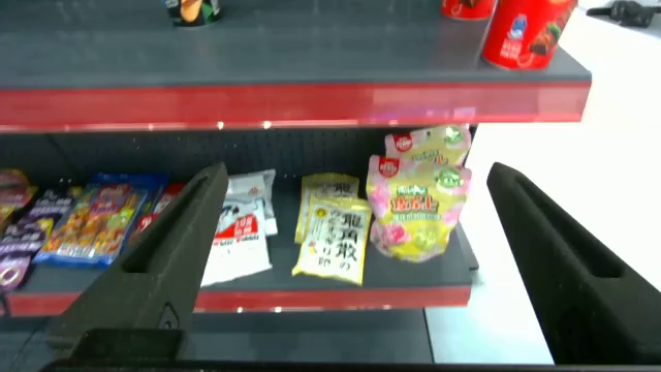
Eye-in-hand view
**which is nearer, the spot at [82, 252] or the spot at [169, 147]**
the spot at [82, 252]

**Distance, the spot at [558, 153] to the spot at [510, 65]?**
162.4 centimeters

**Is the spot at [432, 300] or is the spot at [558, 153] the farther one from the camera?**
the spot at [558, 153]

**How far is the spot at [160, 160] from me, looking through this camera?**
79.2 centimeters

**Estimate depth: the spot at [627, 91].**
201.6 centimeters

